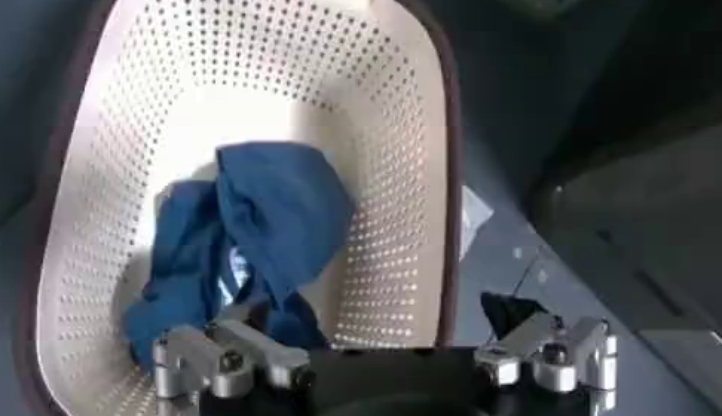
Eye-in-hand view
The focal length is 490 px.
### Of the spot at pixel (679, 234) and the basket at (106, 135), which lies nearer to the camera?
[A] the spot at pixel (679, 234)
[B] the basket at (106, 135)
[B] the basket at (106, 135)

### From the camera's point of view, is the spot at pixel (644, 311) more than 30 centimeters away?
[A] Yes
[B] No
[A] Yes

### What distance is the spot at pixel (186, 89) from the camera at?
[A] 28.7 centimeters
[B] 57.3 centimeters
[B] 57.3 centimeters

### So how far away from us is the spot at pixel (422, 12) in this picture?
[A] 114.7 centimeters
[B] 44.4 centimeters
[C] 71.3 centimeters
[B] 44.4 centimeters

### What's the 3D distance the spot at pixel (195, 269) to the basket at (106, 135)?
[A] 6.2 centimeters
[B] 9.7 centimeters
[C] 15.3 centimeters
[D] 24.1 centimeters
[C] 15.3 centimeters

### Does the camera see the spot at pixel (52, 269) from a shorter distance than the spot at pixel (187, 179)?
[A] Yes
[B] No
[A] Yes

### Could you estimate how far the spot at pixel (195, 269) is from the camera?
[A] 49.0 centimeters
[B] 22.4 centimeters
[C] 107.0 centimeters
[D] 10.3 centimeters
[A] 49.0 centimeters

